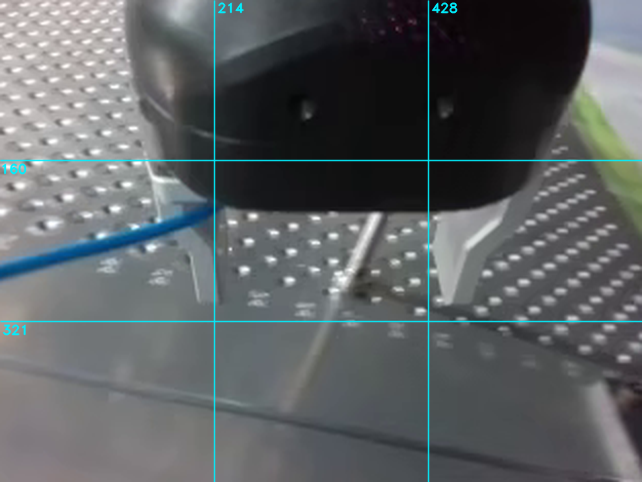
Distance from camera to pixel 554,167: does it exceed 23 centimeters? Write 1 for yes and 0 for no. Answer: 1
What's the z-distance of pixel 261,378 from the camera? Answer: About 21.8 centimeters.
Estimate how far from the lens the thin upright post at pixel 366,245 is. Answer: About 26.0 centimeters.
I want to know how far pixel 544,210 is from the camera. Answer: About 38.8 centimeters.
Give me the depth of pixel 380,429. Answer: About 21.6 centimeters.
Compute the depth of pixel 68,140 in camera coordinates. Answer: About 29.7 centimeters.
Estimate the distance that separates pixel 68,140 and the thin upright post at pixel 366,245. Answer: About 15.4 centimeters.
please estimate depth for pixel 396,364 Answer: About 24.5 centimeters.
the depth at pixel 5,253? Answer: About 22.7 centimeters.
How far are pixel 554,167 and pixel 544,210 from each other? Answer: About 6.9 centimeters.
